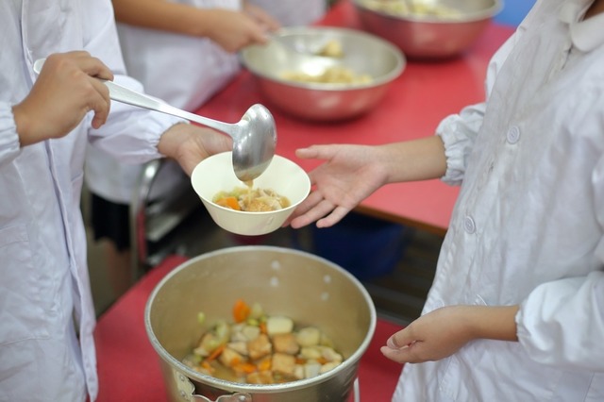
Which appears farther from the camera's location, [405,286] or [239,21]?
[405,286]

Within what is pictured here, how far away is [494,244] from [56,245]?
59 cm

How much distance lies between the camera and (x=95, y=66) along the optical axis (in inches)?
31.5

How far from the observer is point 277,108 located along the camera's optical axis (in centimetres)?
150

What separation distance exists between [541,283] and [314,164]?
1.90 ft

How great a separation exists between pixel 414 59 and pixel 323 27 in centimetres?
26

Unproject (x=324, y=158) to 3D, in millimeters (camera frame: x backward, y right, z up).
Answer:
(-996, 33, 64)

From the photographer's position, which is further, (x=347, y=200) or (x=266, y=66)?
(x=266, y=66)

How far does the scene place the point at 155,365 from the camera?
1.08 metres

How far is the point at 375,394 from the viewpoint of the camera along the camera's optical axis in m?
1.06

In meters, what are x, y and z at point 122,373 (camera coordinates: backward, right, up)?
(-1.07, -0.29, -0.27)

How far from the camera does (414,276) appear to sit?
2.11 metres

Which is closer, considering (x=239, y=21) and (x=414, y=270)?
(x=239, y=21)

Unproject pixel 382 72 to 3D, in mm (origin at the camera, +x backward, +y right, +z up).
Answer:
(-1677, 202, 323)

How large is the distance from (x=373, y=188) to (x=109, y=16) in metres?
0.48

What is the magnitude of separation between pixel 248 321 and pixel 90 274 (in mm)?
1204

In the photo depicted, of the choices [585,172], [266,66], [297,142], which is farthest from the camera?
[266,66]

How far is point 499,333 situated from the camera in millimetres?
780

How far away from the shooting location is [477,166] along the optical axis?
925mm

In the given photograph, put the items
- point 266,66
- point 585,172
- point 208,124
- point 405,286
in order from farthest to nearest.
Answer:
point 405,286 → point 266,66 → point 208,124 → point 585,172

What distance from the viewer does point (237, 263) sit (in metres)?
1.09

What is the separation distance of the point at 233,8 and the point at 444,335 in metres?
1.09

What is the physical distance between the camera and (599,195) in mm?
707
